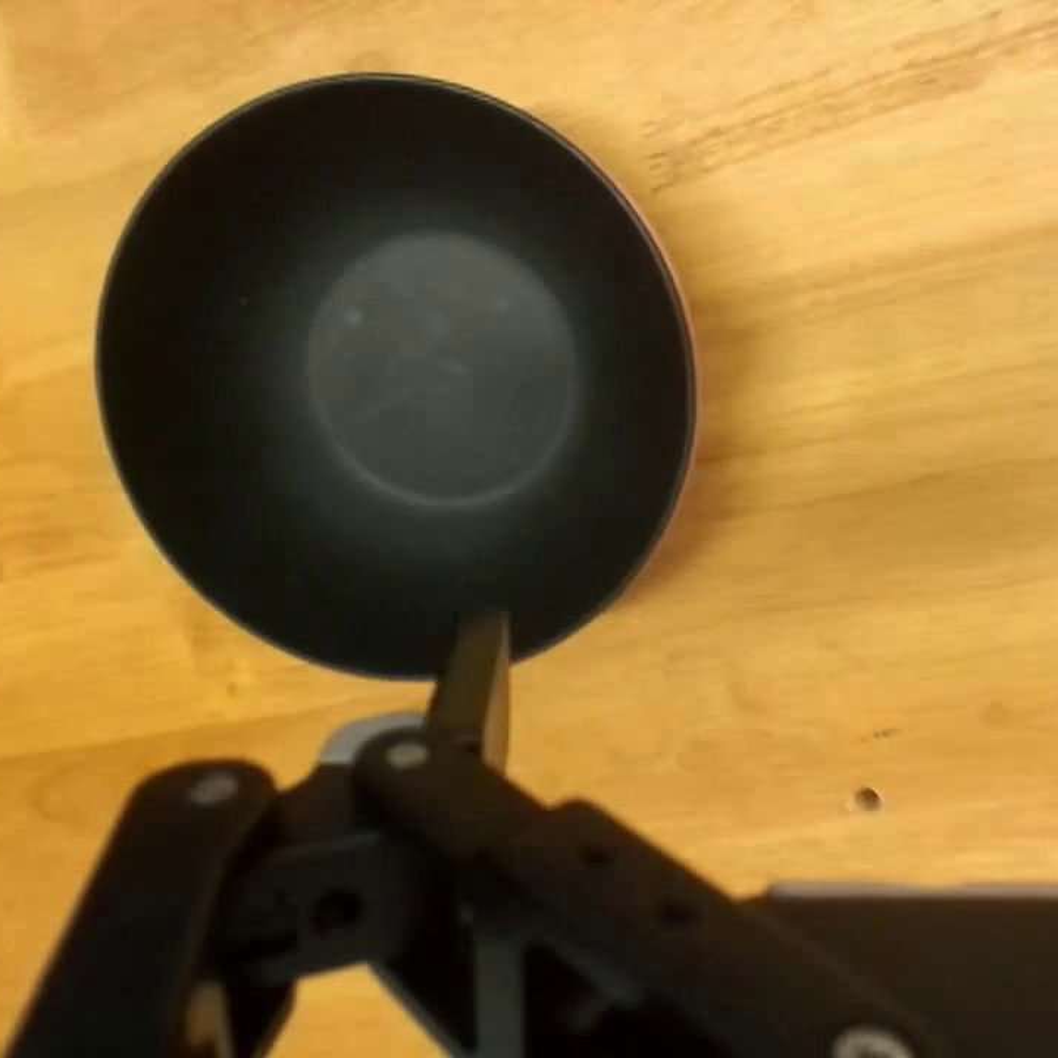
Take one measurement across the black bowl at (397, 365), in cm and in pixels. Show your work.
Actual size ≈ 18.8 cm
Edges: (107, 433), (684, 313)
Apparent size = √((684 − 107)² + (433 − 313)²) = 589 px
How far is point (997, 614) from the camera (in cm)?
36.5
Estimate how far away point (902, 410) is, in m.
0.353
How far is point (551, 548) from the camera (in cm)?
36.7
